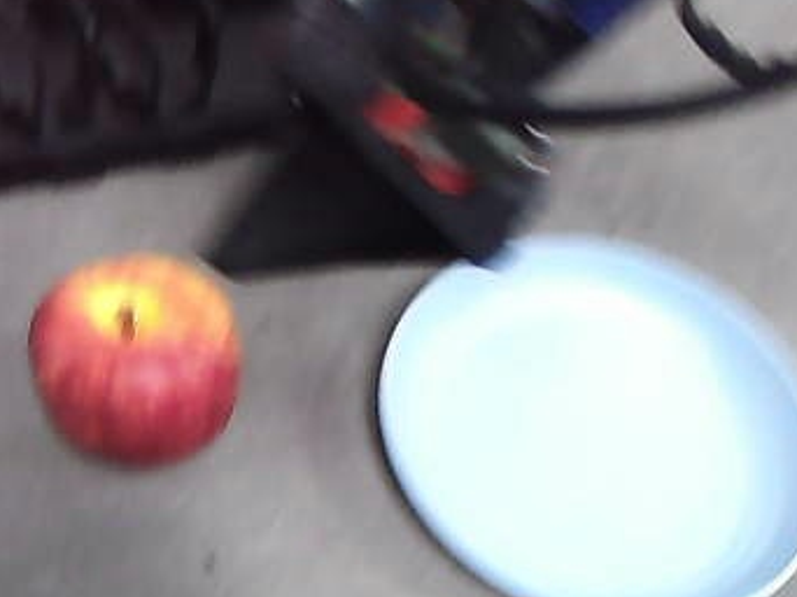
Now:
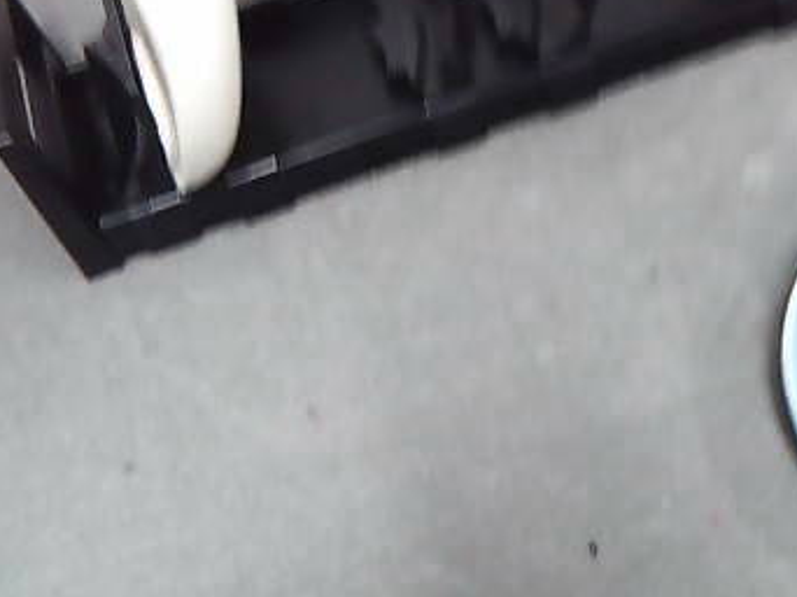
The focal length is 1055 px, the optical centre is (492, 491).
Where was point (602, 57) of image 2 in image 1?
[219, 123]
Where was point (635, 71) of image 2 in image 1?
[248, 141]
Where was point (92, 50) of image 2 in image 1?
out of view
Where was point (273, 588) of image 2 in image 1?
out of view
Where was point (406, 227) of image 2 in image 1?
[18, 254]
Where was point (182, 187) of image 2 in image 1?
out of view
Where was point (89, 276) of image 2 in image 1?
out of view
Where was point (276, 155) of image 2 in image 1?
out of view
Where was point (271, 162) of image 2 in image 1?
out of view
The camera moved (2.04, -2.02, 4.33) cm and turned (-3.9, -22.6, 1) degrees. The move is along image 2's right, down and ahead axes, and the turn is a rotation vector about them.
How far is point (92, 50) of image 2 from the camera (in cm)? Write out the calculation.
Same point in image 1: out of view, so can't triangulate
Depth ~ 48.1 cm
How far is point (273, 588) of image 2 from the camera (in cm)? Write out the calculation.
Same point in image 1: out of view, so can't triangulate
Depth ~ 37.6 cm
